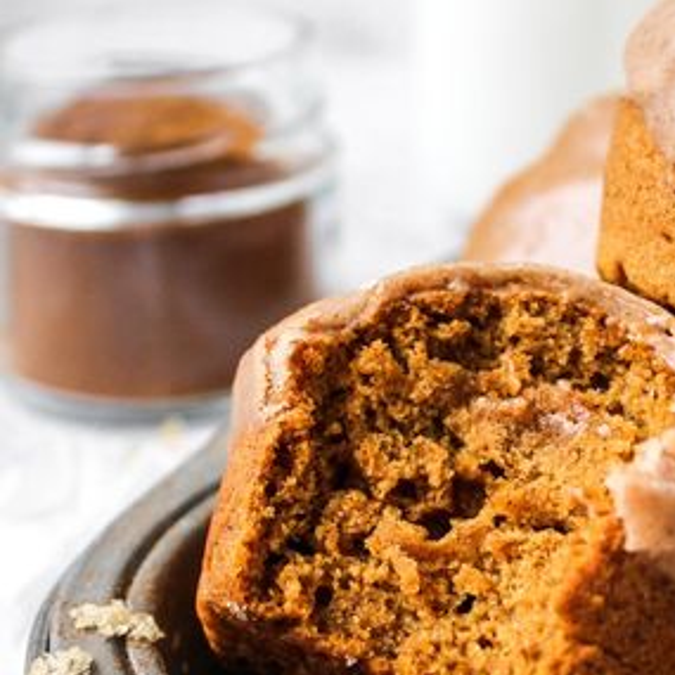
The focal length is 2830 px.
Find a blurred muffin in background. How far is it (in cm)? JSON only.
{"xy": [553, 200], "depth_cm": 39.1}
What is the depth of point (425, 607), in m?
0.332
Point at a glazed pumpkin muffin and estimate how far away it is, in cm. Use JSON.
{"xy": [512, 534], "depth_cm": 33.2}
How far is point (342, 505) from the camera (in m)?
0.339
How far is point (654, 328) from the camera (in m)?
0.338
